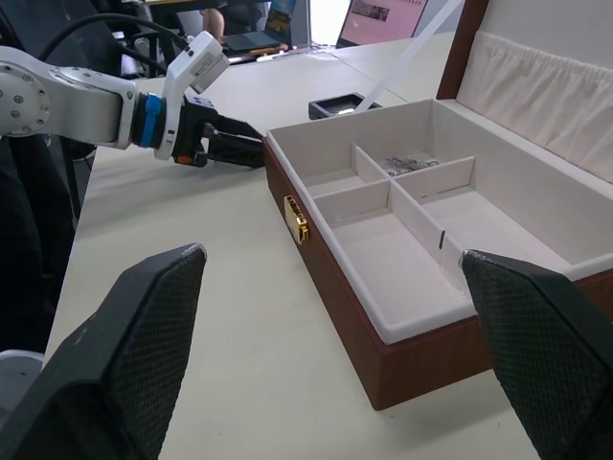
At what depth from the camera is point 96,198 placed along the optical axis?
34.8 centimetres

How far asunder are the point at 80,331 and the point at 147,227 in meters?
0.265

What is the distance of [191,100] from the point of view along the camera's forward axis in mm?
333

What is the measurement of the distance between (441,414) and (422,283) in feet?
0.263

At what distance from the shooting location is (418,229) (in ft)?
0.867

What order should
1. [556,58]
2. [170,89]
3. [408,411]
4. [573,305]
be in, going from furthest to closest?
[170,89] → [556,58] → [408,411] → [573,305]

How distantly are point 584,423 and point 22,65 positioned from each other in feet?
1.188

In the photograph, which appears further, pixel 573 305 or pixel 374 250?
pixel 374 250

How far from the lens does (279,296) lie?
0.239 m

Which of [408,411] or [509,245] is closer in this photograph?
[408,411]

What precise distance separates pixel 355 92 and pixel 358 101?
0.058 feet

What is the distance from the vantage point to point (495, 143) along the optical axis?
285 millimetres

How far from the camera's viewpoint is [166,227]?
306 mm

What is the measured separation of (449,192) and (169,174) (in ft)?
0.880

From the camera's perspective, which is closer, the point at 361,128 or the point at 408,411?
the point at 408,411

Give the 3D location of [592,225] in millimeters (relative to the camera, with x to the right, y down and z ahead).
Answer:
(174, -2, 223)

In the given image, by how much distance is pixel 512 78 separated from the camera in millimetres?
291

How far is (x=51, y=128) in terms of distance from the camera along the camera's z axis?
0.294 meters

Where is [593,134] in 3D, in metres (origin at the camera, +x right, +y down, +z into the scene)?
(0.187, -0.062, 0.238)

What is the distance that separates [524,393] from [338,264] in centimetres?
12.0

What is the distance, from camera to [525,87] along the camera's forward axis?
0.924 ft

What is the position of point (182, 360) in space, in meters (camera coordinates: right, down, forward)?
(-0.028, 0.030, 0.084)

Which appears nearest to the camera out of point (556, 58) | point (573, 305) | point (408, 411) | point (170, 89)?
point (573, 305)
